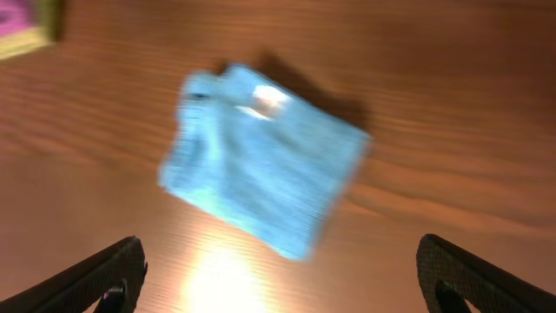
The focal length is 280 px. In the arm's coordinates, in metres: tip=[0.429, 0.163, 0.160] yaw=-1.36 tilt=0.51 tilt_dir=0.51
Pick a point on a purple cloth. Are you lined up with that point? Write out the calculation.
Purple cloth: pixel (16, 14)
Spot straight below the gripper: (303, 208)
Gap right in the picture: about -0.289 m
Gap up in the picture: about 0.187 m
Picture right, in the arm's axes = (cos(yaw), sin(yaw)) = (cos(-1.36), sin(-1.36)) = (0.209, -0.978)
Picture up, in the arm's axes = (-sin(yaw), cos(yaw)) = (0.978, 0.209)
Move = gap right * picture right + gap up * picture up = -0.289 * (0.209, -0.978) + 0.187 * (0.978, 0.209) = (0.122, 0.322) m
Goal = tip + move = (0.429, 0.163) + (0.122, 0.322) = (0.551, 0.485) m
Distance to move = sqrt(0.122^2 + 0.322^2) = 0.344 m
Lined up (within 0.02 m)? 0.344 >= 0.02, so no
